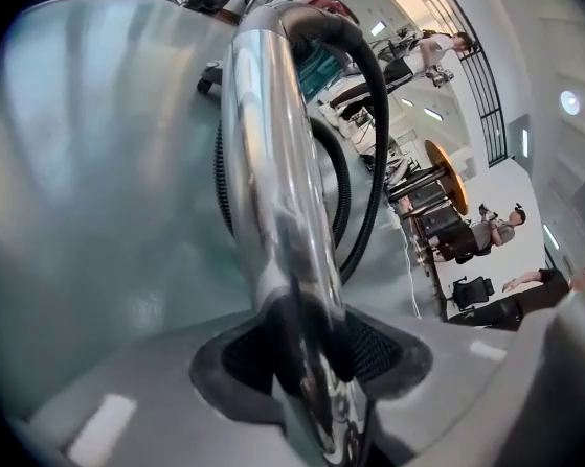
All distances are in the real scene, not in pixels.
The spot at pixel (177, 148) and the spot at pixel (332, 111): distance?
Answer: Around 1.376 meters
Between the spot at pixel (386, 224) and the spot at pixel (354, 154), what's the distance?
Answer: Around 0.699 meters
I want to know how far the spot at pixel (441, 150) is from the camera.
Answer: Around 0.999 meters
Determine whether the spot at pixel (354, 154) is positioned at a distance of less than 2 meters from the camera.
Answer: Yes
From this vantage point, how far off is the spot at pixel (332, 111)?
Answer: Around 1.121 meters
What is the depth value of the spot at pixel (386, 224)?
Answer: Around 1.041 meters
How far from the camera would you say the spot at pixel (446, 226) is?
Answer: Around 2.478 meters
How far from the camera would you say the spot at pixel (186, 270) is?
Answer: Around 0.197 meters
